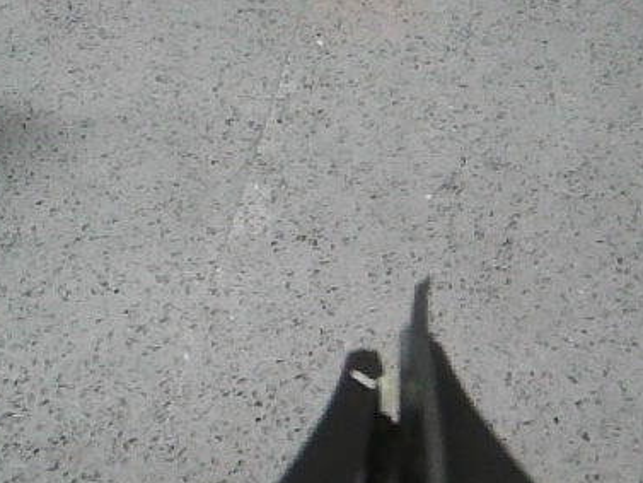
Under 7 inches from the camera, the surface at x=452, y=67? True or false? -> False.
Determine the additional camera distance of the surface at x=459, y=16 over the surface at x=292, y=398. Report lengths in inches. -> Approximately 4.5 inches.
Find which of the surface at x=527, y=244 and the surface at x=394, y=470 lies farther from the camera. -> The surface at x=527, y=244.
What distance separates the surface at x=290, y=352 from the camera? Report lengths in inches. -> Approximately 11.8 inches.
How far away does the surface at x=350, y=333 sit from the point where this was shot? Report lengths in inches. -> Approximately 11.9 inches.
